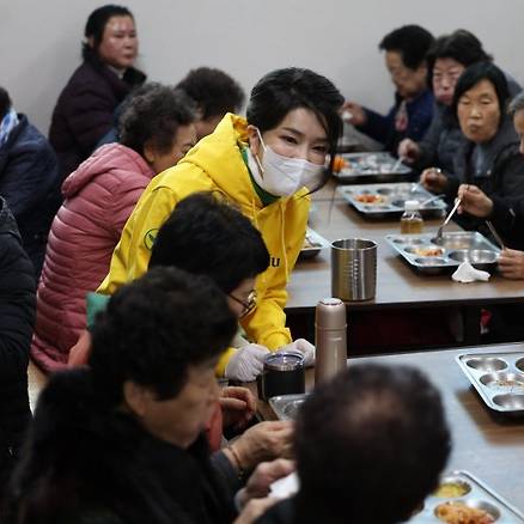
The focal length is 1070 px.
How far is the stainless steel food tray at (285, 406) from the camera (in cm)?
242.4
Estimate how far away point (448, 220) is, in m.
3.959
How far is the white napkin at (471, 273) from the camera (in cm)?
345.7
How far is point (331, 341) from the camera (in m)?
2.477
